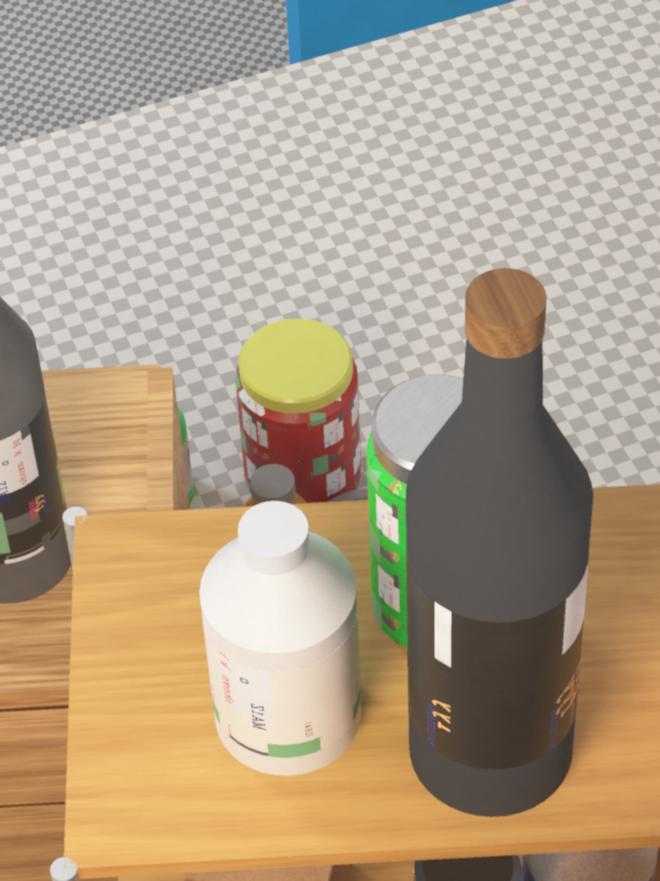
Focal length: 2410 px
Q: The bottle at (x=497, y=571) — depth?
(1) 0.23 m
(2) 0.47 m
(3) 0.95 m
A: (3)
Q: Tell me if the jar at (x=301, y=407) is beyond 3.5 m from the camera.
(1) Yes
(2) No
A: (2)
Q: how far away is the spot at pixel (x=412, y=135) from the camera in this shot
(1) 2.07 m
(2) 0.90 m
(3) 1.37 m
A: (1)
